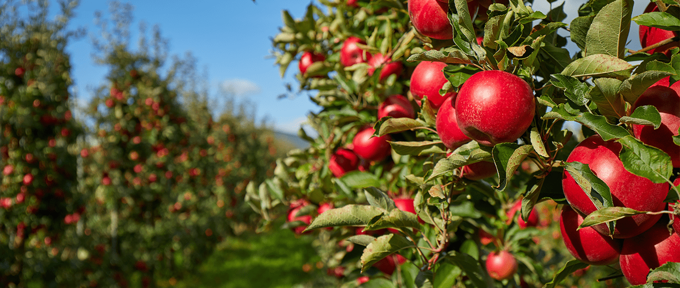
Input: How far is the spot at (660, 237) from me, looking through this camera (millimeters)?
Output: About 335 mm
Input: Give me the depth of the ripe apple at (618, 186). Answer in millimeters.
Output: About 326 mm
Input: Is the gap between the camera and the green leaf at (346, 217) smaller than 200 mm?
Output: No
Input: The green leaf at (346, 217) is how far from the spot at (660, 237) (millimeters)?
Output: About 251 mm
